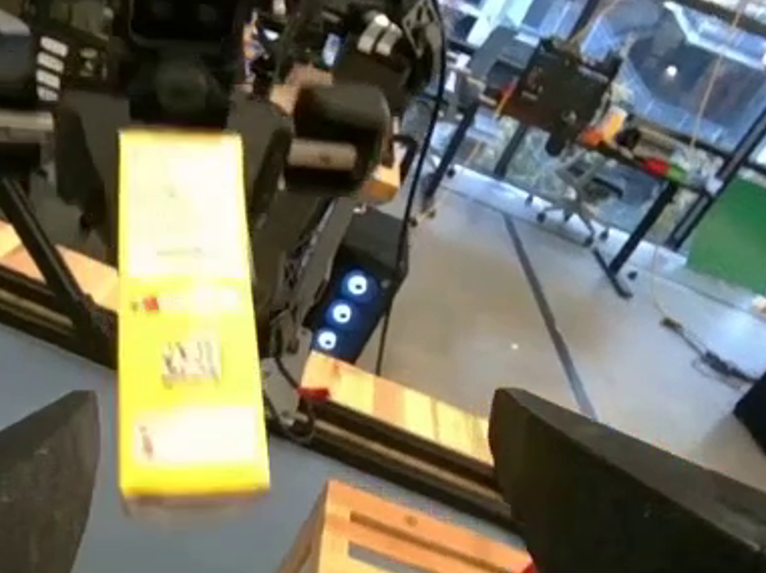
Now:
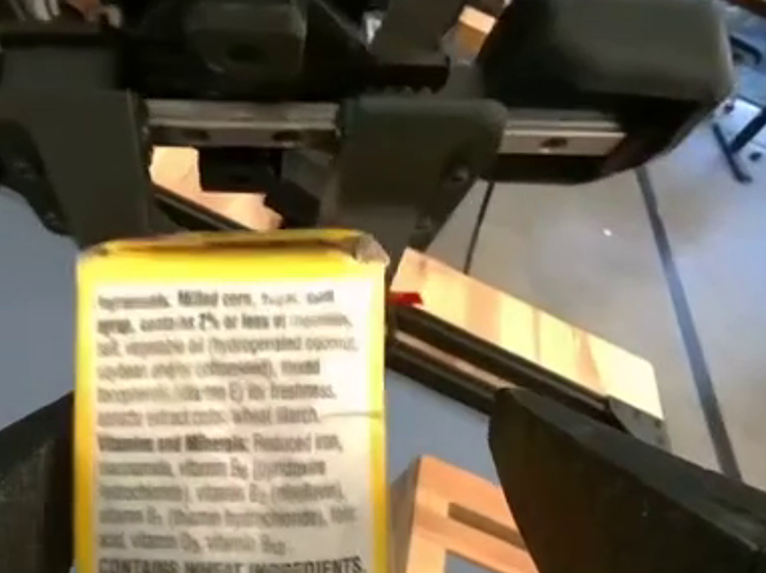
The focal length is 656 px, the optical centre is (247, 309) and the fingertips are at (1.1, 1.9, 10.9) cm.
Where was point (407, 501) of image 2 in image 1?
[320, 511]
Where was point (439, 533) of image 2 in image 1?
[343, 530]
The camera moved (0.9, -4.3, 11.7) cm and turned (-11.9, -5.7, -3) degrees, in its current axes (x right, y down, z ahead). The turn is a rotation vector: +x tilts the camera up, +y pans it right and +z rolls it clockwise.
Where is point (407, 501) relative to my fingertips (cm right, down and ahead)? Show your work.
Same point in image 1: (320, 511)
Lens distortion: small
Without the rotation = (320, 511) rotated by (11.9, 5.7, 3) degrees = (376, 376)
Disparity in y = 376 − 501 = -125 px
Pixels from centre = 376 − 309 = 67 px
Depth = (focal length × move down − pixels from centre × move ahead) ÷ disparity = (656 × (-4.3) − 67 × 11.7) ÷ (-125) = (-2820.8 − 783.9) ÷ (-125) = -3604.7 ÷ (-125) = 28.8 cm
Right of the camera = (x − centre x) × depth ÷ focal length = (407 − 247) × 28.8 ÷ 656 = 7.0 cm
Down from the camera = (y − centre y) × depth ÷ focal length = (501 − 309) × 28.8 ÷ 656 = 8.4 cm
Offset = (right, down, depth) − fingertips = (7.0, 8.4, 28.8) − (1.1, 1.9, 10.9) = (5.9, 6.5, 17.9) cm
Between the fingers? no
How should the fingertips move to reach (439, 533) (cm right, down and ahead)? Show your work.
Same point in image 1: (343, 530)
Lens distortion: small
Without the rotation = (343, 530) rotated by (11.9, 5.7, 3) degrees = (397, 395)
Disparity in y = 395 − 533 = -138 px
Pixels from centre = 395 − 309 = 86 px
Depth = (focal length × move down − pixels from centre × move ahead) ÷ disparity = (656 × (-4.3) − 86 × 11.7) ÷ (-138) = (-2820.8 − 1006.2) ÷ (-138) = -3827 ÷ (-138) = 27.7 cm
Right of the camera = (x − centre x) × depth ÷ focal length = (439 − 247) × 27.7 ÷ 656 = 8.1 cm
Down from the camera = (y − centre y) × depth ÷ focal length = (533 − 309) × 27.7 ÷ 656 = 9.5 cm
Offset = (right, down, depth) − fingertips = (8.1, 9.5, 27.7) − (1.1, 1.9, 10.9) = (7.0, 7.6, 16.8) cm
Between the fingers? no
